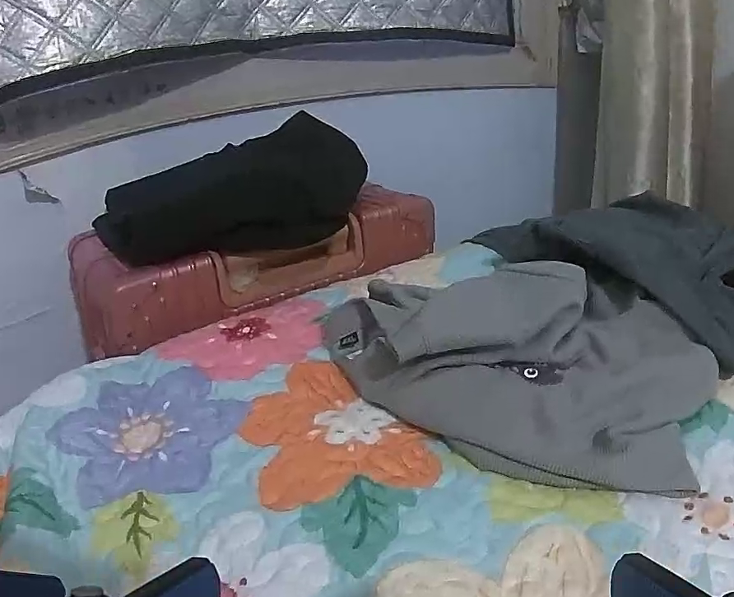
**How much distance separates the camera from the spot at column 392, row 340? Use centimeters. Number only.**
41.8

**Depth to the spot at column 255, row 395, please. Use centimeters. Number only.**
47.0

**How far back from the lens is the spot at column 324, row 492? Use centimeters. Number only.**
37.1

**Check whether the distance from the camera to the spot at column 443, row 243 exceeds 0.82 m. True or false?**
True.

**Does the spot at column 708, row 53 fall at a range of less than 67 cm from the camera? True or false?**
False.

